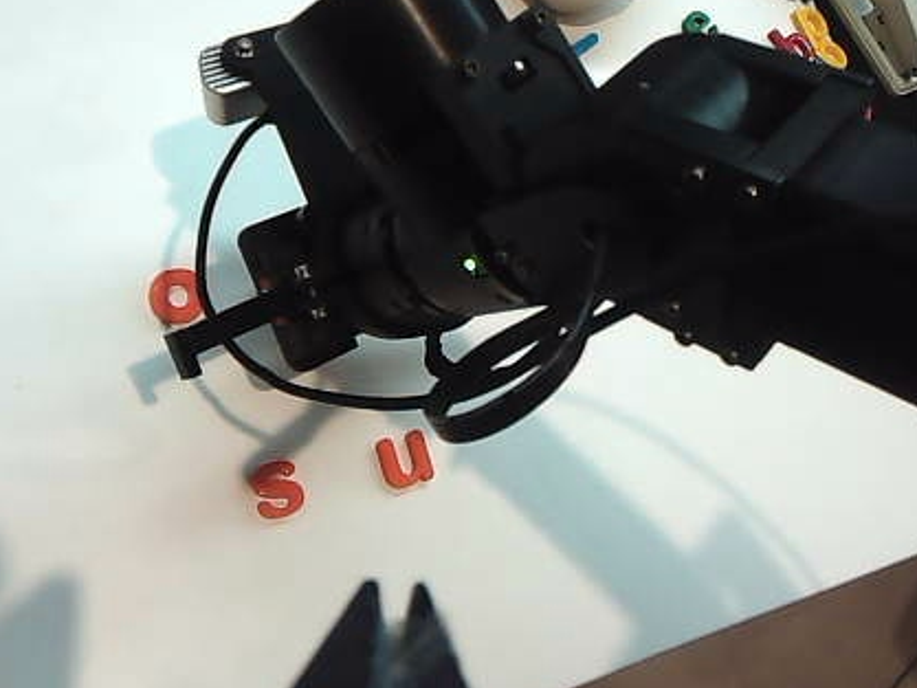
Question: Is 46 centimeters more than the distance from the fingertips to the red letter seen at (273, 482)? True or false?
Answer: True.

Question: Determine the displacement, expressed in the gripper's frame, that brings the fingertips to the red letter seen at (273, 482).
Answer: Left by 8.5 centimeters, down by 22.5 centimeters, forward by 25.3 centimeters.

